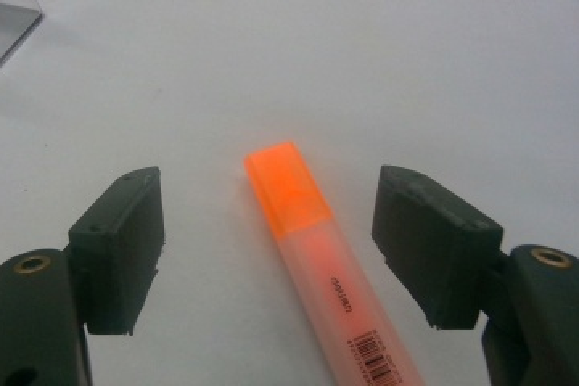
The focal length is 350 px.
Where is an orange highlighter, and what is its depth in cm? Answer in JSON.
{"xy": [369, 357], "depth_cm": 11.1}
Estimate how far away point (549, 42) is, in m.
0.196
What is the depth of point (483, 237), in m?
0.068
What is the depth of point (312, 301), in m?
0.123
